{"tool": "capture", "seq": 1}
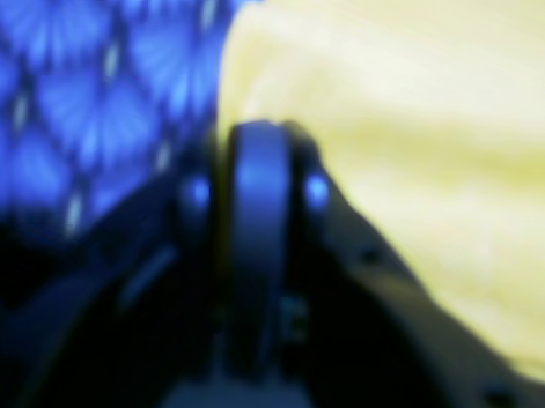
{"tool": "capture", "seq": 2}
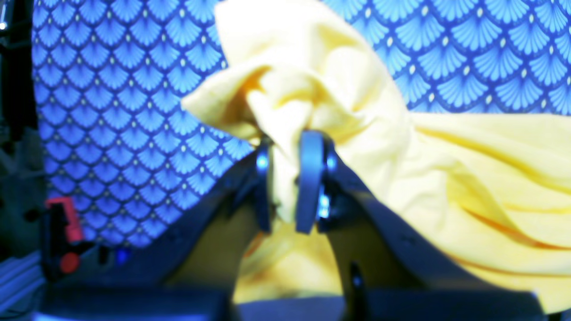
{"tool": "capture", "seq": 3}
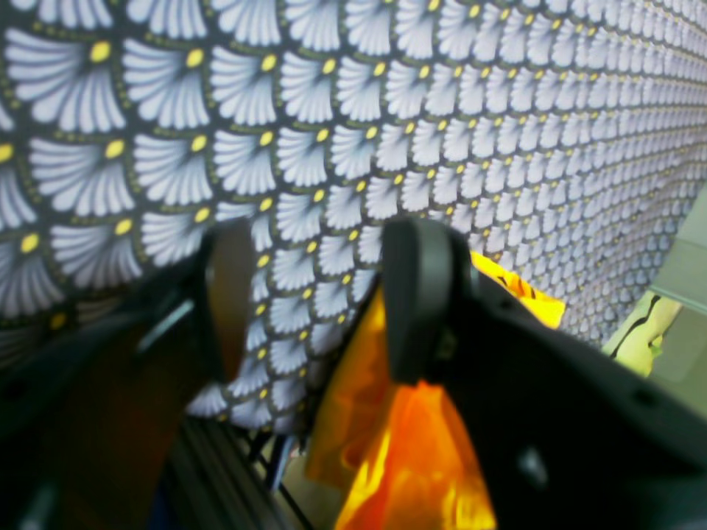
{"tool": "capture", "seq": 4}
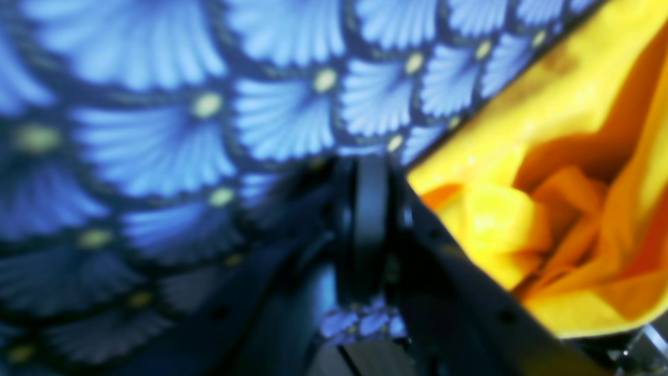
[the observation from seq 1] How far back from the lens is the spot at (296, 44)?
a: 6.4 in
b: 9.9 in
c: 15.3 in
a
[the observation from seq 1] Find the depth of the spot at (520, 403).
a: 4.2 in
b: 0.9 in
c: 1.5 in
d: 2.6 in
d
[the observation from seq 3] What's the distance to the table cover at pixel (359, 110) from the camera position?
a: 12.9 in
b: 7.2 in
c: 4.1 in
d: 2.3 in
b
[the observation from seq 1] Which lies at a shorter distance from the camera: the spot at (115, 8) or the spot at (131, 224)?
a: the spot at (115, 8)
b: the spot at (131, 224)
b
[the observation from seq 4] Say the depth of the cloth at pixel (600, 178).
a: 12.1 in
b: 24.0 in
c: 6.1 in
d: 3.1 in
c
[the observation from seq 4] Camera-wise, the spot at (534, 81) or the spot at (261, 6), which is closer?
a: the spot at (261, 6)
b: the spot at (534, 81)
a
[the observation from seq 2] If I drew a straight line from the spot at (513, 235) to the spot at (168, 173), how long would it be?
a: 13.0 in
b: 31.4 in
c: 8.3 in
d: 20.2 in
a
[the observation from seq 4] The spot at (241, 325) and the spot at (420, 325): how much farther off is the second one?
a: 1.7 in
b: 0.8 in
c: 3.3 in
b
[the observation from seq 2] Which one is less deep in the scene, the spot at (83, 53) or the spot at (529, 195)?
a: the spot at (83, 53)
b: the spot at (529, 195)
b
